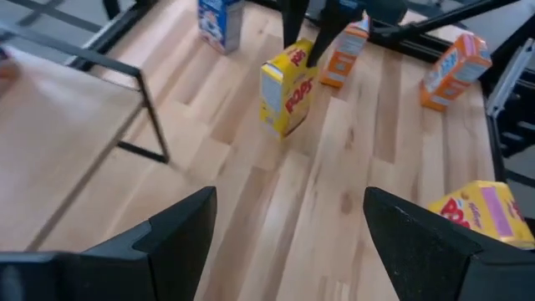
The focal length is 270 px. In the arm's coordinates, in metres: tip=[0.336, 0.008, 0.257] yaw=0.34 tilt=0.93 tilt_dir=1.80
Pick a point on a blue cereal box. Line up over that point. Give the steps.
Blue cereal box: pixel (227, 20)
Going straight down, the gripper lands at: (248, 285)
Offset right in the image ~ -0.058 m
Offset up in the image ~ 0.401 m
Image right, in the arm's axes = (cos(yaw), sin(yaw)) = (cos(0.34), sin(0.34)) = (0.943, 0.333)
Image up, in the arm's axes = (-sin(yaw), cos(yaw)) = (-0.333, 0.943)
Move = offset right * image right + offset up * image up = -0.058 * (0.943, 0.333) + 0.401 * (-0.333, 0.943) = (-0.188, 0.359) m
Target = tip + move = (0.336, 0.008) + (-0.188, 0.359) = (0.148, 0.367) m
Length of the move = sqrt((-0.188)**2 + 0.359**2) = 0.405 m
Lined up already (within 0.02 m)? 0.405 >= 0.02, so no
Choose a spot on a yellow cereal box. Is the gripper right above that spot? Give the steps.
Yellow cereal box: pixel (287, 78)
Going straight down, the gripper lands at: (248, 285)
Offset right in the image ~ 0.027 m
Offset up in the image ~ 0.198 m
Image right, in the arm's axes = (cos(yaw), sin(yaw)) = (cos(0.34), sin(0.34)) = (0.943, 0.333)
Image up, in the arm's axes = (-sin(yaw), cos(yaw)) = (-0.333, 0.943)
Move = offset right * image right + offset up * image up = 0.027 * (0.943, 0.333) + 0.198 * (-0.333, 0.943) = (-0.040, 0.196) m
Target = tip + move = (0.336, 0.008) + (-0.040, 0.196) = (0.296, 0.204) m
Length of the move = sqrt((-0.040)**2 + 0.196**2) = 0.200 m
Lined up (within 0.02 m)? 0.200 >= 0.02, so no
